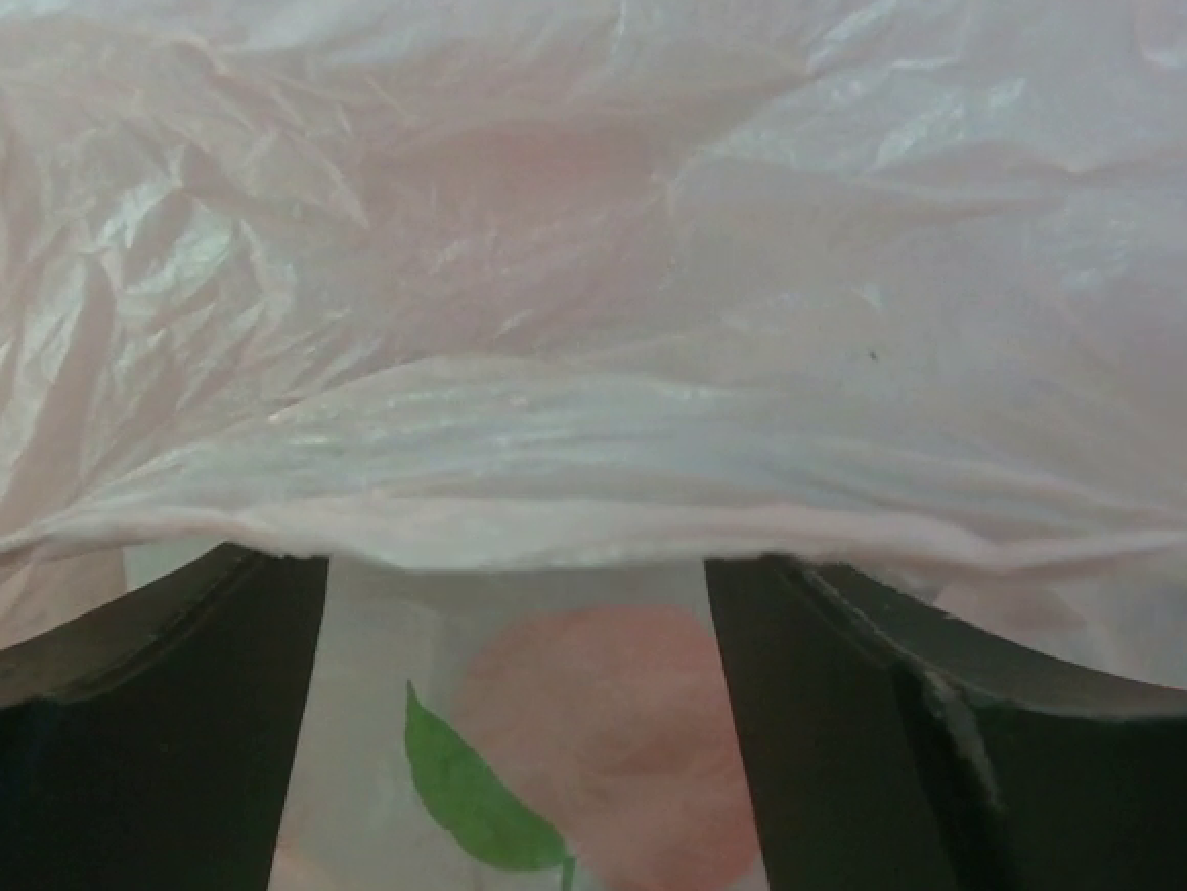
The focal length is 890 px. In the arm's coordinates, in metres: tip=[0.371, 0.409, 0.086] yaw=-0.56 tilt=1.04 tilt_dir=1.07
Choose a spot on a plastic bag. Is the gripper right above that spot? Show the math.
Plastic bag: pixel (481, 242)
Where the gripper would land: (552, 523)
Error right in the image ≈ -0.020 m
Error up in the image ≈ 0.076 m
Image right, in the arm's axes = (cos(yaw), sin(yaw)) = (cos(-0.56), sin(-0.56)) = (0.847, -0.531)
Image up, in the arm's axes = (-sin(yaw), cos(yaw)) = (0.531, 0.847)
Move = error right × image right + error up × image up = -0.020 × (0.847, -0.531) + 0.076 × (0.531, 0.847) = (0.023, 0.075) m
Target = tip + move = (0.371, 0.409) + (0.023, 0.075) = (0.394, 0.484) m
Distance to move = √(0.023² + 0.075²) = 0.078 m
Lined up (within 0.02 m)? 0.078 ≥ 0.02, so no
